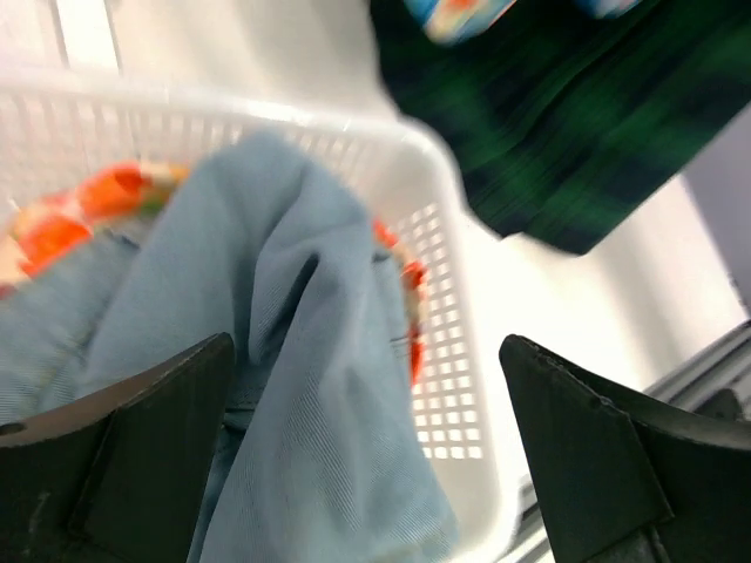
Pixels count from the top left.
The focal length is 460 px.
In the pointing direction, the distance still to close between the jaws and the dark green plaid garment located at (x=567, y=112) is 27.6 centimetres.
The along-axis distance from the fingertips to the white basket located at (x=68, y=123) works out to 12.4 centimetres.
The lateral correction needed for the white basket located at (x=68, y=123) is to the left.
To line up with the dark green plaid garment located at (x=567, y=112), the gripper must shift right.
